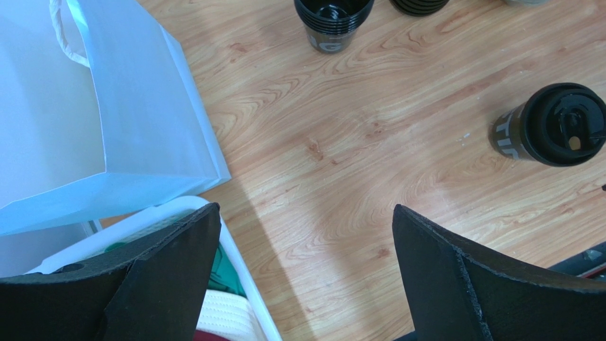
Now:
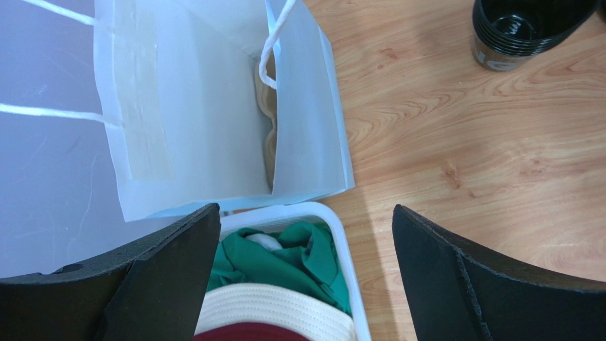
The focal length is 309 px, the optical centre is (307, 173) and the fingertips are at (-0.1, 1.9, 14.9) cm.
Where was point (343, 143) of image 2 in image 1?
[210, 137]
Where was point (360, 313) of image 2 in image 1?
[256, 296]
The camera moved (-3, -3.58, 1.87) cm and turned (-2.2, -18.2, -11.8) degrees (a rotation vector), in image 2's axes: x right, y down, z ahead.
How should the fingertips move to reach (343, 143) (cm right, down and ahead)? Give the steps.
In image 1: (210, 137)
Lens distortion: small
Without the rotation = (210, 137) rotated by (2.2, 18.2, 11.8) degrees = (320, 118)
Parallax in y = 118 - 143 = -25 px
Pixels from centre = 118 - 173 = -55 px
Depth = (focal length · move down - pixels from centre · move ahead) / parallax = (309 · (-3.58) - (-55) · 1.87) / (-25) = (-1106.22 - (-102.85)) / (-25) = -1003.37 / (-25) = 40.1 cm
Right of the camera = (x - centre x) · depth / focal length = (343 - 307) · 40.1 / 309 = 4.7 cm
Down from the camera = (y - centre y) · depth / focal length = (143 - 173) · 40.1 / 309 = -3.9 cm
From the fingertips = (right, down, depth) - fingertips = (4.7, -3.9, 40.1) - (-0.1, 1.9, 14.9) = (4.8, -5.8, 25.2) cm
If I closed now, would that point be between the fingertips? no
